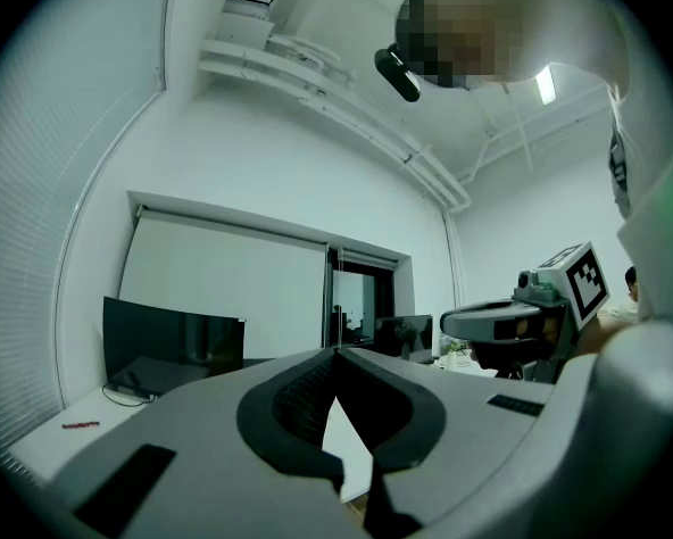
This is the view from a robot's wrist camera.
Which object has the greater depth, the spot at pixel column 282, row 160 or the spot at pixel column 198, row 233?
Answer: spot at pixel column 282, row 160
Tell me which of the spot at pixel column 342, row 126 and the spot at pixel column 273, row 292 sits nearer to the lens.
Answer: spot at pixel column 273, row 292
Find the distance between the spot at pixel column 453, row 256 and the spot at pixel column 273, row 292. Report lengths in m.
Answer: 2.63
